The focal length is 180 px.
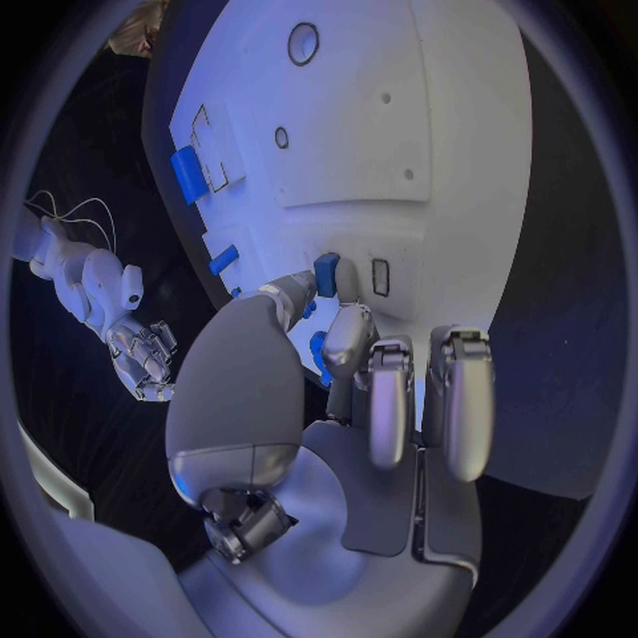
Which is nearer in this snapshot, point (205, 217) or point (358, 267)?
point (358, 267)

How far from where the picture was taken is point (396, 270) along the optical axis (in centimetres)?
10.9

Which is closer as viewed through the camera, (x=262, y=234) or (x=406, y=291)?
(x=406, y=291)

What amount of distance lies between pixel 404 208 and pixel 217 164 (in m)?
0.162

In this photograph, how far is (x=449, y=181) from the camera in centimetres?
6.7

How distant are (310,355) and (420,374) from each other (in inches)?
6.90

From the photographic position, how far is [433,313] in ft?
0.373

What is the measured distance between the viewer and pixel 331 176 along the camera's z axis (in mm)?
97

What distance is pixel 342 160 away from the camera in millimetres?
88

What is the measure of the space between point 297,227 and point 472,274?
127 mm

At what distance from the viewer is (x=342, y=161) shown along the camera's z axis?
88 millimetres

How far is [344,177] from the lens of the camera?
0.093 meters

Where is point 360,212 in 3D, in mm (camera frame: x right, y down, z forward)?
(24, -55, 107)

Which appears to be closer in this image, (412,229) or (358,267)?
(412,229)

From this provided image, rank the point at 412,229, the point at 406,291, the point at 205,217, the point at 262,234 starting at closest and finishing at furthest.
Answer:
the point at 412,229
the point at 406,291
the point at 262,234
the point at 205,217

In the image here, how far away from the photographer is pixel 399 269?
0.351 feet

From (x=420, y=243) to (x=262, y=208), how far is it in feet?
0.463

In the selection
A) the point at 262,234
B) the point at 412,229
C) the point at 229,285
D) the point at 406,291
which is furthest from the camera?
the point at 229,285

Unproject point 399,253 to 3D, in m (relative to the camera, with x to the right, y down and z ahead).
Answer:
(0.046, -0.032, 0.101)

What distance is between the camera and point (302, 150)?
97 mm

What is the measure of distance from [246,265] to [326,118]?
0.567 feet

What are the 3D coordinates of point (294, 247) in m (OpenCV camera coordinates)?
(-0.024, -0.050, 0.153)

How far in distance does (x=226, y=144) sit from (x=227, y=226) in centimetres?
9.7
